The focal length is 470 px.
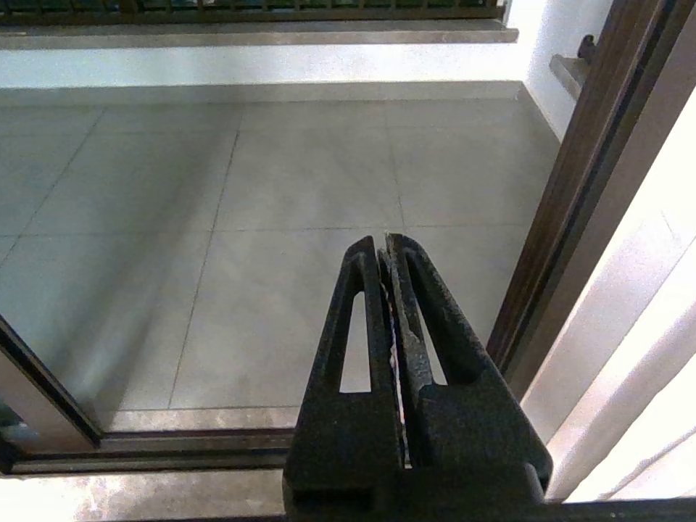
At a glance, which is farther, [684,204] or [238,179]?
[238,179]

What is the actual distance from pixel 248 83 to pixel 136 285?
1.044 metres

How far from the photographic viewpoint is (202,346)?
114.1cm

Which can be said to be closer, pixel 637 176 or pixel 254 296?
pixel 637 176

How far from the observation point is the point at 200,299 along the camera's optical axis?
123.6 centimetres

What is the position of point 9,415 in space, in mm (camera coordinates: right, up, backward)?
(-683, -312, -931)

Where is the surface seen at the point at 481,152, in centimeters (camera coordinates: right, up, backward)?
(47.1, 38.4, -166.1)

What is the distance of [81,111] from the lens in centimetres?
185.5

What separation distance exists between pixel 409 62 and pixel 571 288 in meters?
1.584

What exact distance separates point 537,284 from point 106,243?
1229mm

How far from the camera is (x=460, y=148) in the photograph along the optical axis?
5.494ft

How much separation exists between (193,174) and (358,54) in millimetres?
818

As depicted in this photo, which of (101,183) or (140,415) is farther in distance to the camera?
(101,183)

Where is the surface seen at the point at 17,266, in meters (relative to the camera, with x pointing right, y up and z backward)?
(-0.937, -0.016, -1.315)

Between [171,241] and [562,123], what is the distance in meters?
1.383

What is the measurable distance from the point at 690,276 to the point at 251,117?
5.472ft

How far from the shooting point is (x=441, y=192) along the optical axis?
152.3 centimetres

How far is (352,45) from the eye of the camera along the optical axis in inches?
72.00

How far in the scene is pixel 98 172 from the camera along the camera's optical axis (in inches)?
62.78

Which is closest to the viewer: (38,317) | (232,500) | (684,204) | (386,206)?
(684,204)

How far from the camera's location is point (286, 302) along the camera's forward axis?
1225 millimetres

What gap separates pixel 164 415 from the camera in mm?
1027

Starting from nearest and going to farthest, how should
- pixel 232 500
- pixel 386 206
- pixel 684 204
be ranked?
1. pixel 684 204
2. pixel 232 500
3. pixel 386 206
